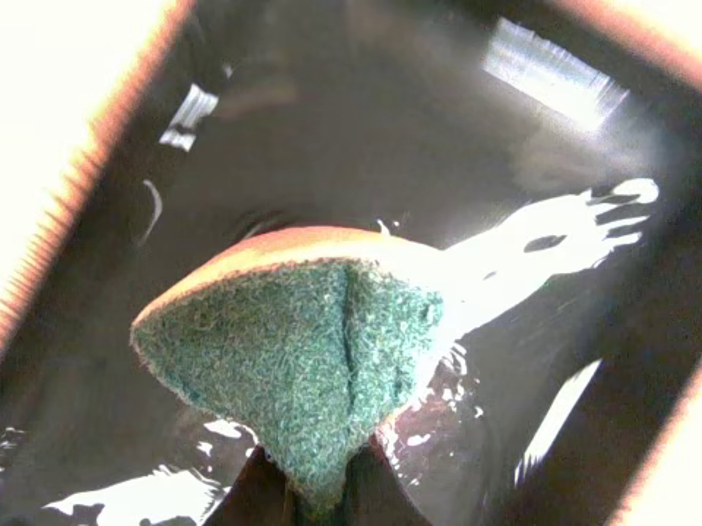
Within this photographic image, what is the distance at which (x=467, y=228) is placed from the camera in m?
0.182

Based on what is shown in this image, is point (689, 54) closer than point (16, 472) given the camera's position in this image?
No

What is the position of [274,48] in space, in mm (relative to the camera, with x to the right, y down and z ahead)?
(-29, -79, 174)

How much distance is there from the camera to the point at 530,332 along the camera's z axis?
18.5 cm

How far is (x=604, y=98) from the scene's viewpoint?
0.182m

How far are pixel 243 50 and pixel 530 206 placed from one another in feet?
0.401

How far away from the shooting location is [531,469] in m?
0.185

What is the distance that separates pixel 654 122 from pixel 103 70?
0.205 meters

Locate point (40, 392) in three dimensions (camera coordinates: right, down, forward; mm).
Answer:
(-117, 49, 169)

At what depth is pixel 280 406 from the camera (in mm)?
73

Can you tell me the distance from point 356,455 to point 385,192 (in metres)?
0.122

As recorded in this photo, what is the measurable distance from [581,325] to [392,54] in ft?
0.408

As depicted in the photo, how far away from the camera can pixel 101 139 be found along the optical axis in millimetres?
170

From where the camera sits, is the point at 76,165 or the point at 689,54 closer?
the point at 76,165

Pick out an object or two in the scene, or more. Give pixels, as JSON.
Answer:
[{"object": "green-faced sponge", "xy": [303, 344]}]

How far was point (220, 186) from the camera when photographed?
174 mm

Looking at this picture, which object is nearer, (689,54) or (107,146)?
(107,146)

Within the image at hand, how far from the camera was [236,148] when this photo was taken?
0.174 metres
